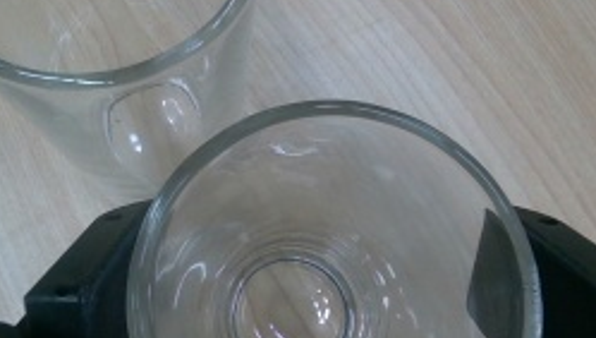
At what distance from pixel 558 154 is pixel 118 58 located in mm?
181

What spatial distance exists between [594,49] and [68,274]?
0.784 feet

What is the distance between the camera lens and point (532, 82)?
22.6 centimetres

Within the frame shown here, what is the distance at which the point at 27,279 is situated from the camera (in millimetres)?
176

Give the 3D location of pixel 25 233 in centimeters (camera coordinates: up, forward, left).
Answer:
(-2.3, 18.1, 9.8)

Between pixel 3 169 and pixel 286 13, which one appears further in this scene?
pixel 286 13

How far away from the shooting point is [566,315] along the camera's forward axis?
0.260 ft

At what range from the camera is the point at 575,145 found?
219 mm

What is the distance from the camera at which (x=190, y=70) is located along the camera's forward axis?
0.094 m

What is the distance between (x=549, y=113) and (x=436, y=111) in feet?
0.158

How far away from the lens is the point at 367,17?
226 mm

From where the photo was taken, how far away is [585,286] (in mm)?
75

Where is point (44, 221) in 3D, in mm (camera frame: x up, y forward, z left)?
(-19, 183, 92)

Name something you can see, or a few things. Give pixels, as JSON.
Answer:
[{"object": "small clear glass", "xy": [290, 322]}]

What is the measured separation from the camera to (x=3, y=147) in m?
0.190

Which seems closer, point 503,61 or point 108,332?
point 108,332

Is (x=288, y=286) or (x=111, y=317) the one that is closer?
(x=111, y=317)

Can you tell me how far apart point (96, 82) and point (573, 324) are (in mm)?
82
